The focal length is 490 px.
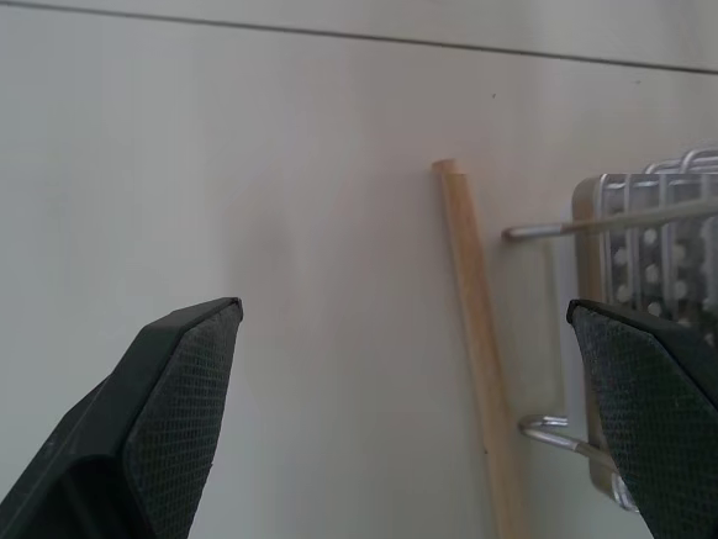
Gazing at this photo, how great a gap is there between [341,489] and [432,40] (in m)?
0.139

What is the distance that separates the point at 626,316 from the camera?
0.271 feet

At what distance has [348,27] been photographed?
152 mm

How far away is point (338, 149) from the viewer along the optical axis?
149mm

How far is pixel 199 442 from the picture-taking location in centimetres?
7.7

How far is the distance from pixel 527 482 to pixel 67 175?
163 mm

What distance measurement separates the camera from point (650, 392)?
74mm

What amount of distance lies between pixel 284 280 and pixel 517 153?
0.083m

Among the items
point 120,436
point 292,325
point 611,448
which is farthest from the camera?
point 292,325

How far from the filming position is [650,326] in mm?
76

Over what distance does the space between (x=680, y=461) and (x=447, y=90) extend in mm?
122

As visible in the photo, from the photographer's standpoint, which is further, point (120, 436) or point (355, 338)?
point (355, 338)

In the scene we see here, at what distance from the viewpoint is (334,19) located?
15.1 cm

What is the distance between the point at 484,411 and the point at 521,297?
3.7cm

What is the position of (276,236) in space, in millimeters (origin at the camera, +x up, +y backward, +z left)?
(10, -145, 24)

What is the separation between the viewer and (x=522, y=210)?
153 mm

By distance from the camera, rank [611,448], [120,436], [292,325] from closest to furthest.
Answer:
[120,436]
[611,448]
[292,325]

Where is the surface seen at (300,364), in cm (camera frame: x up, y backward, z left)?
(-2.7, -14.0, 1.7)

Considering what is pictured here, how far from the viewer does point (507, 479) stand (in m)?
0.149

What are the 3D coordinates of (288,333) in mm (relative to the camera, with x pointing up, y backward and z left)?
(-19, -142, 21)

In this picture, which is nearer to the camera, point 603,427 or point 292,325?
point 603,427

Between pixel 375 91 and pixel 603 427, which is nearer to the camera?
pixel 603 427

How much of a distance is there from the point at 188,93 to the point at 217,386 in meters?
0.096
